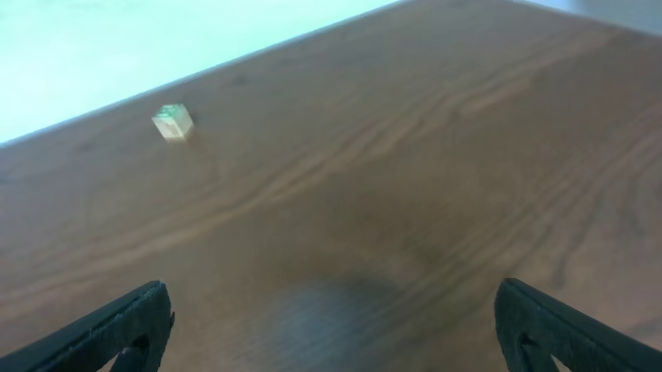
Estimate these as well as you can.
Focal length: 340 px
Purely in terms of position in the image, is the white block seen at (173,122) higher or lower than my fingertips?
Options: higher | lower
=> higher
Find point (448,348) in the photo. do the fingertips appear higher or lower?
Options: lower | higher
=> higher
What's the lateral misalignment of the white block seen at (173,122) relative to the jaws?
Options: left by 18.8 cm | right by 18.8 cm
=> left by 18.8 cm
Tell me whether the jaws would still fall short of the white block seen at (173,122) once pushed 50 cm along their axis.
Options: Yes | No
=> No
